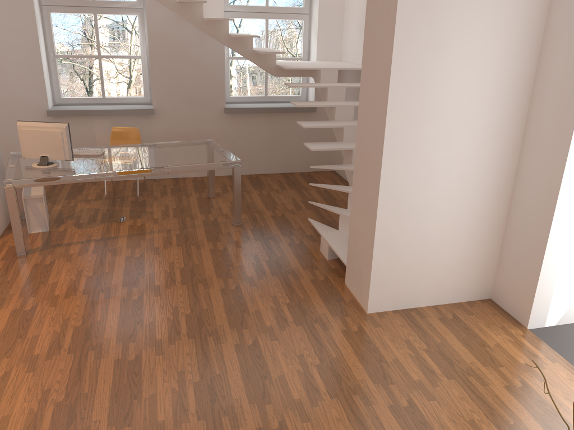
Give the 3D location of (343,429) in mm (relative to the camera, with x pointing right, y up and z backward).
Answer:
(316, -1206, -2789)

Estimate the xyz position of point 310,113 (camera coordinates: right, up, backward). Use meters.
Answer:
(0.35, 1.49, -7.33)

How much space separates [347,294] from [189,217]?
2340 millimetres

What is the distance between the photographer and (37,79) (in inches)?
247

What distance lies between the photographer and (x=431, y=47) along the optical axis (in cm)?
327

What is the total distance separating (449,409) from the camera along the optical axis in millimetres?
2958

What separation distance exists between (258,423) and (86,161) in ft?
11.2

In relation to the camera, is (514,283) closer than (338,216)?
Yes

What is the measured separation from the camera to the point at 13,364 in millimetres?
3239

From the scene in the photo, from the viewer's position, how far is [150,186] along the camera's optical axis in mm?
6762

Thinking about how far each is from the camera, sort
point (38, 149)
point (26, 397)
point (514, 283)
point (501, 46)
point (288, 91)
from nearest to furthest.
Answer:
point (26, 397) < point (501, 46) < point (514, 283) < point (38, 149) < point (288, 91)

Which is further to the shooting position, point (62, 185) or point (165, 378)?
point (62, 185)

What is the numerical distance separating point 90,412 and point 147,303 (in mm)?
1196

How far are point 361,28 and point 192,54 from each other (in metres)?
2.25

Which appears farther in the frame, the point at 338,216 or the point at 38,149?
the point at 338,216

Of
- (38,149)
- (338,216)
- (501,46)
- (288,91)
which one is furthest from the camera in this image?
(288,91)

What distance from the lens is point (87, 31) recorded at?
8082 mm

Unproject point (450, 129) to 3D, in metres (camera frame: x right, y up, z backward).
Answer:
(1.16, 0.61, -3.52)

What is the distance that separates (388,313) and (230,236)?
201 cm

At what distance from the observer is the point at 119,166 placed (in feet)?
16.2

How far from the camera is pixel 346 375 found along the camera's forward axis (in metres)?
3.22

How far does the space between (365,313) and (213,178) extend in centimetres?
313

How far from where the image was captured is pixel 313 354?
3421 millimetres
